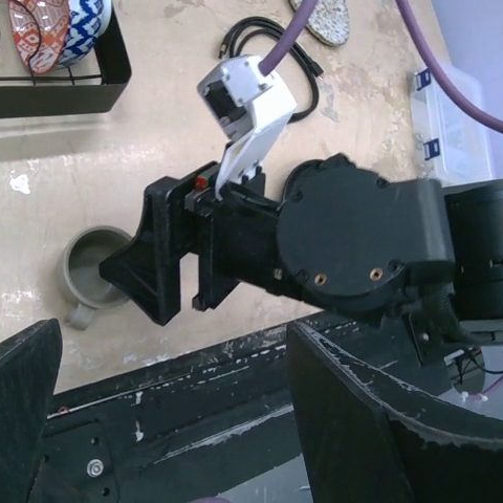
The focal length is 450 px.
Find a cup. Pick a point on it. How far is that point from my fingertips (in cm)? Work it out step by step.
Where the fingertips would meet: pixel (172, 328), depth ≈ 14.8 cm
Cup: pixel (88, 290), depth ≈ 38.8 cm
Ahead = object depth − fingertip depth = 38.8 − 14.8 = 24.0 cm
Right of the fingertips ≈ -8.3 cm
Down from the fingertips ≈ 0.7 cm
Distance = √(ahead² + right² + down²) = √(24.0² + (-8.3)² + 0.7²) = 25.4 cm
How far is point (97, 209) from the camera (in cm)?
41.9
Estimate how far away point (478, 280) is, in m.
0.22
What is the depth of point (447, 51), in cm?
86.1
